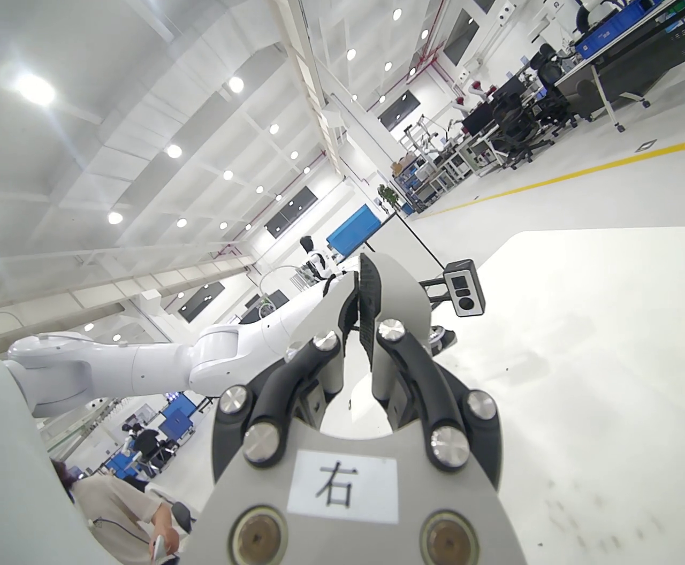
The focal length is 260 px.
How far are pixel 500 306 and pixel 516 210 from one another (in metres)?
2.663

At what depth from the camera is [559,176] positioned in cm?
239.0

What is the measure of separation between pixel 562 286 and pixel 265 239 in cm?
650.0

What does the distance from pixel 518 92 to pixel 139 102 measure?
4880mm

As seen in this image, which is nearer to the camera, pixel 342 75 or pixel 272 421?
pixel 272 421

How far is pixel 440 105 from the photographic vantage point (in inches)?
236.54

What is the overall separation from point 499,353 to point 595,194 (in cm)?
214.2

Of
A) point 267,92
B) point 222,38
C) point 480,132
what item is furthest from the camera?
point 480,132

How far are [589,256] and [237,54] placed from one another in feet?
11.923

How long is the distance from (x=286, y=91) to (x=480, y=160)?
373.8 centimetres

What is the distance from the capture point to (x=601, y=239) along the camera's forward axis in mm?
385

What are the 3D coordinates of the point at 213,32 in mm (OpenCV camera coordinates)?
(-1290, -2322, 2252)

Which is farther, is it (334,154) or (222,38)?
(334,154)

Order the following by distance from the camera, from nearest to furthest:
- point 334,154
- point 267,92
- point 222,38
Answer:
1. point 222,38
2. point 267,92
3. point 334,154

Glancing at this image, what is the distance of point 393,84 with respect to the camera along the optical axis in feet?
19.617

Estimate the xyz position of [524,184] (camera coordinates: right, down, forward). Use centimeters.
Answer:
(210.1, -104.9, 295.1)

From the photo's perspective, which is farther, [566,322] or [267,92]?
[267,92]

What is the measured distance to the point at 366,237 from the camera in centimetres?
215.7

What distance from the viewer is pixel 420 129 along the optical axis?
611.0 cm

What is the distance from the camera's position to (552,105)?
3.258 m

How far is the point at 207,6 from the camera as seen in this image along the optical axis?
6.673ft

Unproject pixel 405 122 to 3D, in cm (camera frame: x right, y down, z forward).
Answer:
(147.1, -374.1, 621.9)

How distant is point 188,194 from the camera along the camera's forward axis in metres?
4.176
